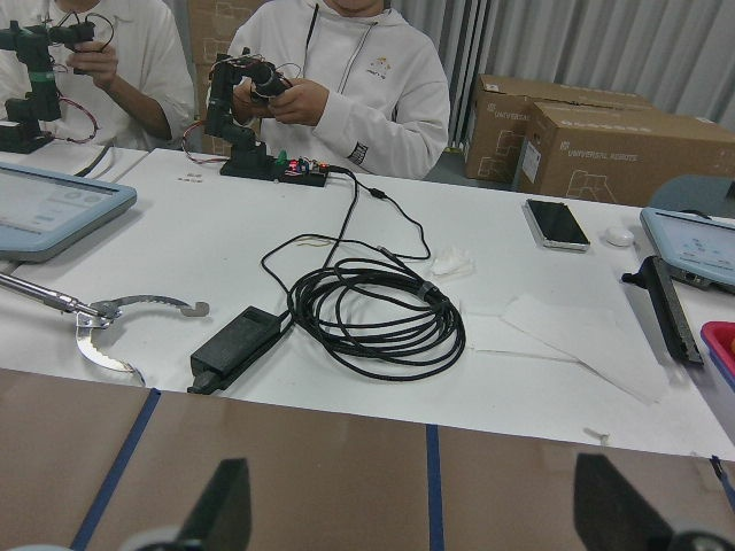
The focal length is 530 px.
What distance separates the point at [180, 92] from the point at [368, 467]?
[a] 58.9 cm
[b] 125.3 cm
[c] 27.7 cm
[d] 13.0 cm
b

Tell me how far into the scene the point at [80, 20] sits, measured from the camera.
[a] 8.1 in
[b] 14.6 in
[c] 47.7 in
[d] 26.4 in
c

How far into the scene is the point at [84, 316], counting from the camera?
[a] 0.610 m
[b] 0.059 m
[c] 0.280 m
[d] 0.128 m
a

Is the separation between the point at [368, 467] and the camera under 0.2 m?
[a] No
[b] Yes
a

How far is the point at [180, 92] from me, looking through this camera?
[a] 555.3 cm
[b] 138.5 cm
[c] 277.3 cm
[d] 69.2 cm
b

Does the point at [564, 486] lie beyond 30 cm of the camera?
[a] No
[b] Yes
b

